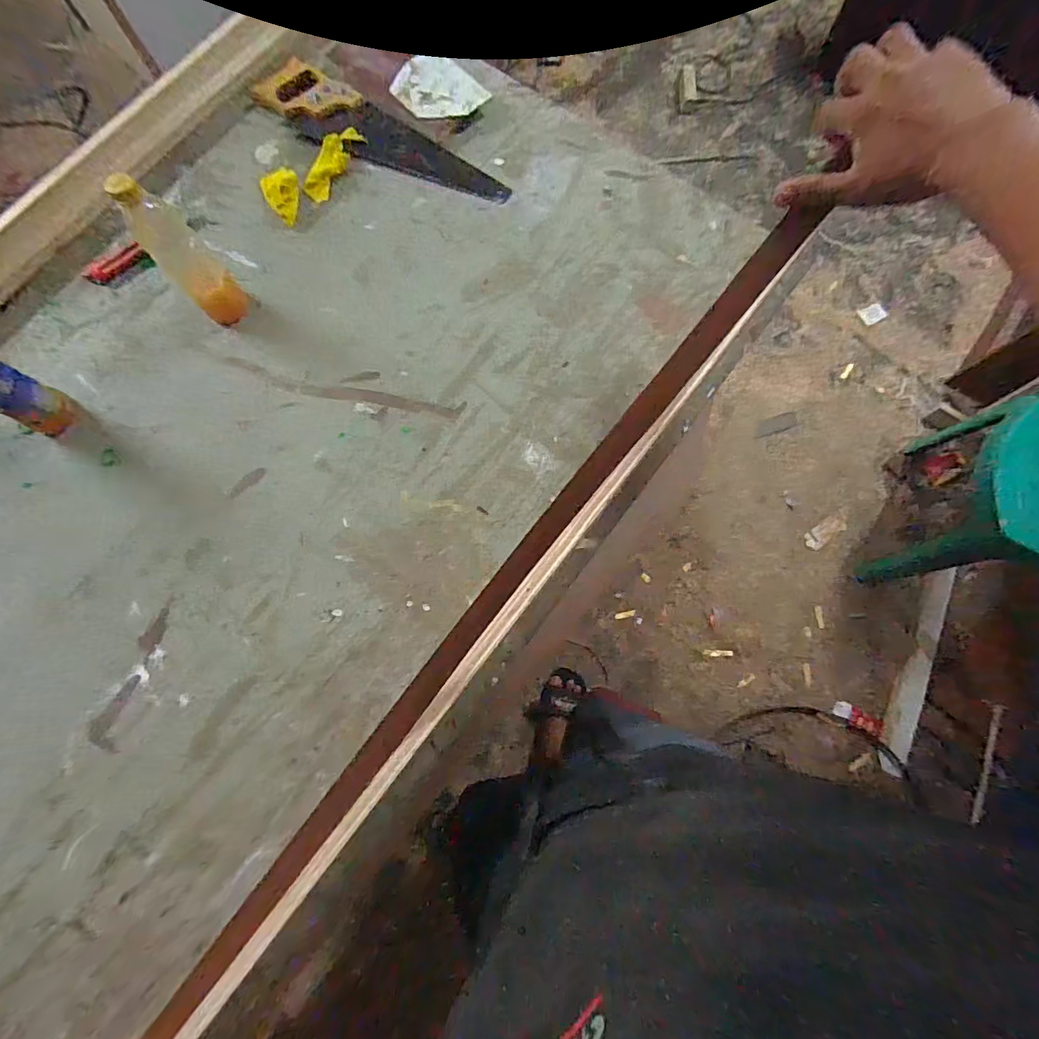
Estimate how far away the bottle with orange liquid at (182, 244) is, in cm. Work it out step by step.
Opposite edges: (111, 174), (240, 322)
Actual size ≈ 23.5 cm
Size in pixels = √((240 - 111)² + (322 - 174)²) = 196 px
Focal length ≈ 500 px
Depth = focal length · actual size / size in pixels = 500 · 23.5 / 196 = 59.9 cm
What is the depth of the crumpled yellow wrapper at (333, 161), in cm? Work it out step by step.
Opposite edges: (351, 127), (310, 200)
Actual size ≈ 12.2 cm
Size in pixels = √((351 - 310)² + (200 - 127)²) = 84 px
Depth = focal length · actual size / size in pixels = 500 · 12.2 / 84 = 72.6 cm
